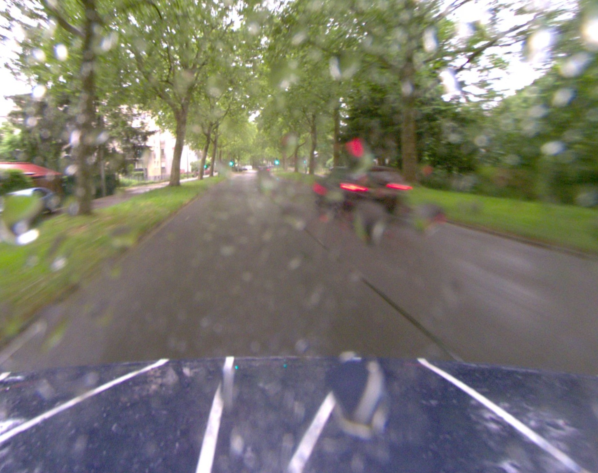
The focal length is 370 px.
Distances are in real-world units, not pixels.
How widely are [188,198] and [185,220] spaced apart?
19.8 ft

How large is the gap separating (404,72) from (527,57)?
8.89m

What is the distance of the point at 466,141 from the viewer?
2592 cm

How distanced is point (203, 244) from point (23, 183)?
14.9 metres

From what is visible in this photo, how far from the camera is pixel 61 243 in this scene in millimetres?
7270

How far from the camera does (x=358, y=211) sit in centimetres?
914

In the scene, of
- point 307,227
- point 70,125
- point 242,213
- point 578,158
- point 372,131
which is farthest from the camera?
point 372,131

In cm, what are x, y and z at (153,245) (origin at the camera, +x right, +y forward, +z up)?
(-319, 779, -22)

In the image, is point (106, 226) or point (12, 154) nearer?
point (106, 226)

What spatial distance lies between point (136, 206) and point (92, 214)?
432cm

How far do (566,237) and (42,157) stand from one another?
106 feet

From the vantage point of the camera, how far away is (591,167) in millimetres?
16865

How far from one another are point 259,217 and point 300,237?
3.50m

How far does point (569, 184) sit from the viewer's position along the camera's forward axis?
17.5 metres

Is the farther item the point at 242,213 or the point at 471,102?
the point at 471,102

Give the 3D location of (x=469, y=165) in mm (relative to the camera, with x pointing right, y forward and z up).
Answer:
(10746, 26425, 4764)

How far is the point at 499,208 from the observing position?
12296 millimetres

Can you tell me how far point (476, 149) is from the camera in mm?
26079

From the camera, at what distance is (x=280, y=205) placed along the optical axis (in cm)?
1553

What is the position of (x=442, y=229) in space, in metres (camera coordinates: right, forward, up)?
(3.15, 9.46, 0.22)

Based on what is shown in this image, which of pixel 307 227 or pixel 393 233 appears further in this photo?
pixel 307 227

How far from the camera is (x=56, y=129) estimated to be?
85.0ft

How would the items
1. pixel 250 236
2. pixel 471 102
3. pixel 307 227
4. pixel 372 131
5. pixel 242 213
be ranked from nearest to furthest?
pixel 250 236, pixel 307 227, pixel 242 213, pixel 471 102, pixel 372 131
